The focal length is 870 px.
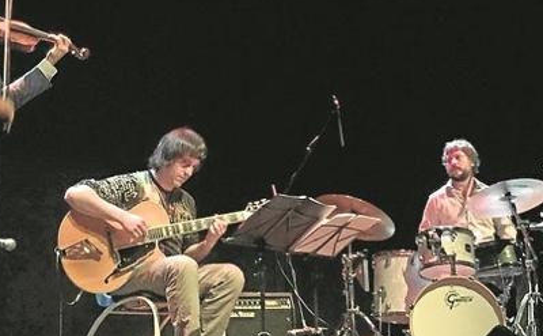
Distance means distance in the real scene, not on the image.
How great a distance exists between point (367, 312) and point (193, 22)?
101 inches

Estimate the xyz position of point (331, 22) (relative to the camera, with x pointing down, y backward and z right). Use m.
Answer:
(-1.16, -6.93, 0.48)

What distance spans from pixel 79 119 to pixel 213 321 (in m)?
1.72

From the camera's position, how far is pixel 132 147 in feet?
18.6

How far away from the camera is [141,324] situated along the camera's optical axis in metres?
5.58

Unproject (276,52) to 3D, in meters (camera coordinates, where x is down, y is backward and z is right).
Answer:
(-0.88, -6.63, 0.04)

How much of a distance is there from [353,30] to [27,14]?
2.79 meters

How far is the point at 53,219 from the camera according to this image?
17.3 ft

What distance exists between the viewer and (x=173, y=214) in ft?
15.6

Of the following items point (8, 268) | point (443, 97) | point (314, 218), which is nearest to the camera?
point (314, 218)

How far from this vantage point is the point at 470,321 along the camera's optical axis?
5.67m

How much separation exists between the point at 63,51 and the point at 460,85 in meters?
4.32

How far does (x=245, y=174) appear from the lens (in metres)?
6.30

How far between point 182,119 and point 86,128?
2.46 ft

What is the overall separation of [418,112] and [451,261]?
6.39 feet

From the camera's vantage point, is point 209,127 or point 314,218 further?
point 209,127

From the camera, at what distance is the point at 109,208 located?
4379 millimetres

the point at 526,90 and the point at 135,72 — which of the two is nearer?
the point at 135,72

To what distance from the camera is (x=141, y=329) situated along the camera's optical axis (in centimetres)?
559

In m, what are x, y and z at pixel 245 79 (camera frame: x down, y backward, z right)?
(-0.65, -6.42, -0.20)

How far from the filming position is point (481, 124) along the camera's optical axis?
7.33 m

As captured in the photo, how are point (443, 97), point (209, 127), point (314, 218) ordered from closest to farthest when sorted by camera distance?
point (314, 218), point (209, 127), point (443, 97)

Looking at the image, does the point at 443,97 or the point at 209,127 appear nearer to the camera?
the point at 209,127
